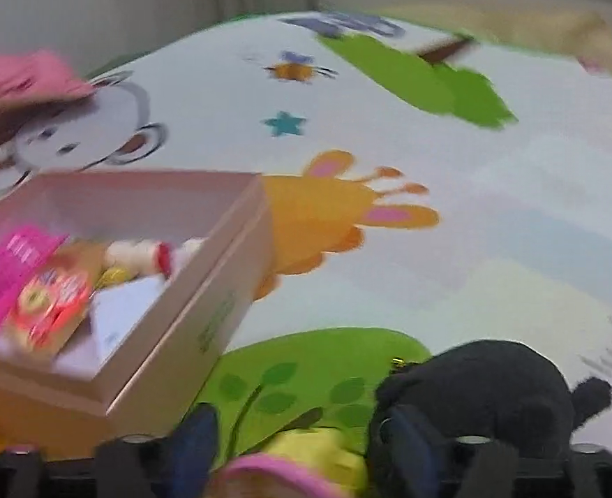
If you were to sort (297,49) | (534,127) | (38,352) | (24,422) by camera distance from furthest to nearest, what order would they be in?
(297,49) > (534,127) > (38,352) > (24,422)

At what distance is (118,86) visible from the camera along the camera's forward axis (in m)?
0.608

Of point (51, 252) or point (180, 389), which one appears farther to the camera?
point (51, 252)

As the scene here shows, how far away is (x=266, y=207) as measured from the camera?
0.332m

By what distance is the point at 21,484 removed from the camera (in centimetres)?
6.9

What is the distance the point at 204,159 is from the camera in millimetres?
518

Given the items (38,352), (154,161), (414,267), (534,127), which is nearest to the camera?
(38,352)

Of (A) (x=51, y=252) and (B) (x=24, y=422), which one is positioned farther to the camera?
(A) (x=51, y=252)

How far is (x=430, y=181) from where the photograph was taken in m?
0.471

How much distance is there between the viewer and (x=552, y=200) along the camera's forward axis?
43.4 centimetres

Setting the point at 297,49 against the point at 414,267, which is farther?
the point at 297,49

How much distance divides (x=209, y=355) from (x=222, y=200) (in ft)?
0.390

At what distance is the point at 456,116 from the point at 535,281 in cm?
32.5

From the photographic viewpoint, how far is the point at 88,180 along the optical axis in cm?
36.9

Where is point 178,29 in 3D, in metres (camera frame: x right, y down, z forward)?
(-0.491, -0.860, 1.868)

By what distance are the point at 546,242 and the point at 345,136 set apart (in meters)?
0.258

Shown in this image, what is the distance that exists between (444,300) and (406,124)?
31.6cm

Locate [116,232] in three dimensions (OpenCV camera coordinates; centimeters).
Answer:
(-14.4, -1.4, 38.0)

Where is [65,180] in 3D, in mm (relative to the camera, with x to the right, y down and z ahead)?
(-187, -56, 374)

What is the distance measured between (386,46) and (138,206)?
0.473m

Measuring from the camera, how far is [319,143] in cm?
54.4

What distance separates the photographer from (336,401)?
25.2cm

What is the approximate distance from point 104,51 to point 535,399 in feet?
5.202
